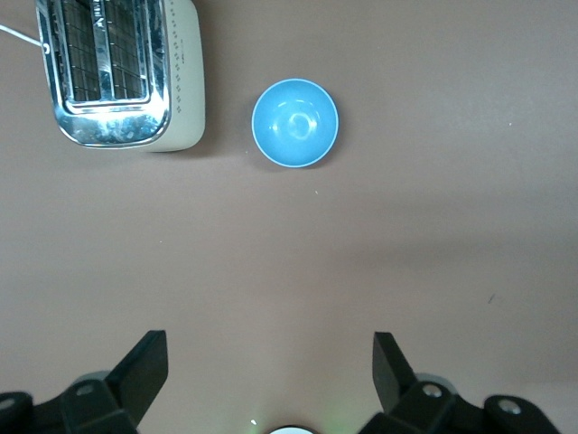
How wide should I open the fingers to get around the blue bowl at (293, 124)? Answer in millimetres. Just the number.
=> 140
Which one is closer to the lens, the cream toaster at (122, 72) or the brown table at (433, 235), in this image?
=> cream toaster
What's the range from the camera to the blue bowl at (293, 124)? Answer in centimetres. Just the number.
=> 58
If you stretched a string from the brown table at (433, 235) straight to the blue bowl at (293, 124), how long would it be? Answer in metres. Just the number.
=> 0.31
